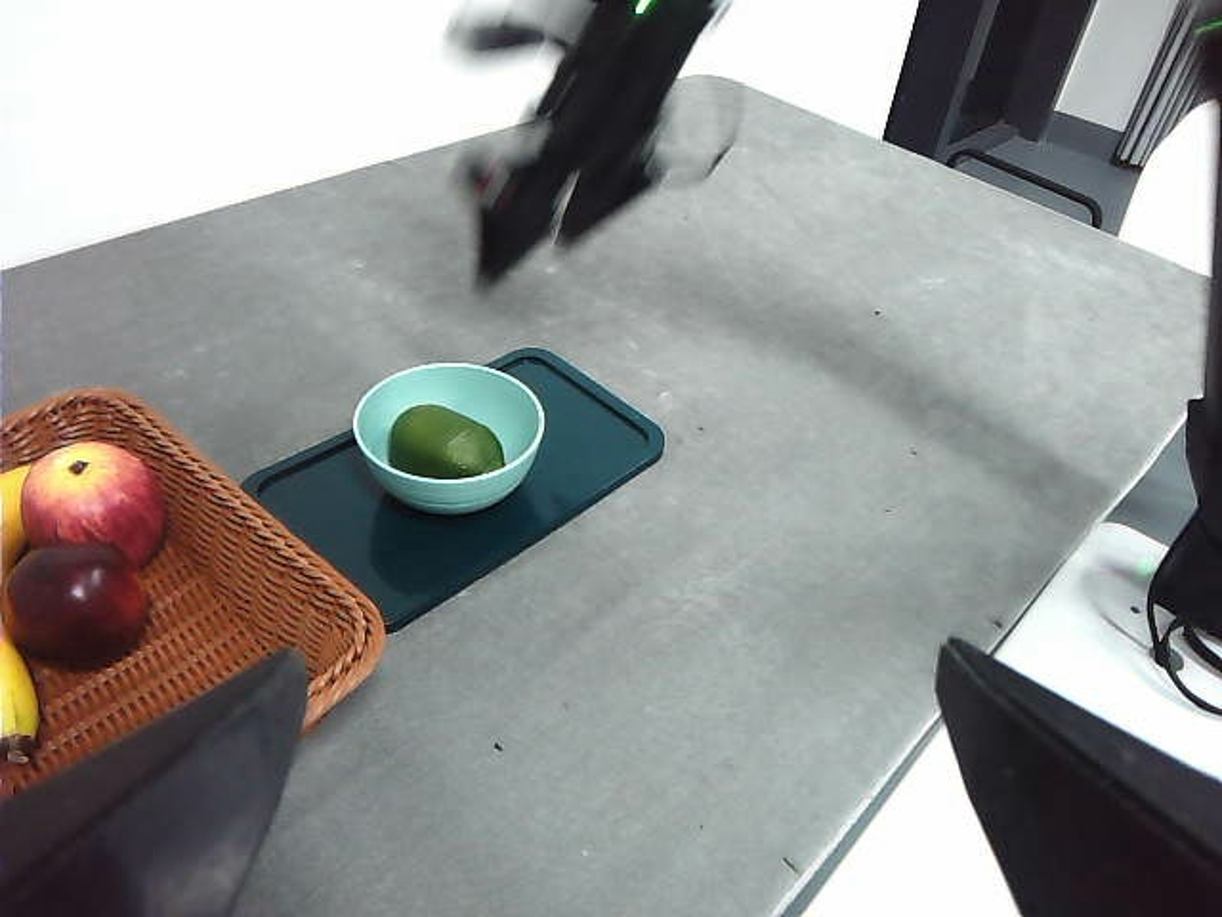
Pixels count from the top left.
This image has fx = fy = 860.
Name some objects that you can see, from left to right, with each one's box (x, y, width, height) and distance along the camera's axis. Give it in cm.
brown wicker basket: [0, 390, 386, 405]; 50.1 cm
yellow banana: [0, 632, 40, 132]; 40.7 cm
yellow banana: [0, 464, 31, 113]; 48.7 cm
red apple: [2, 544, 147, 123]; 43.1 cm
red apple: [21, 441, 145, 126]; 46.9 cm
dark green tray: [242, 350, 422, 280]; 54.9 cm
light green bowl: [353, 363, 191, 151]; 60.8 cm
green avocado: [388, 405, 118, 75]; 56.3 cm

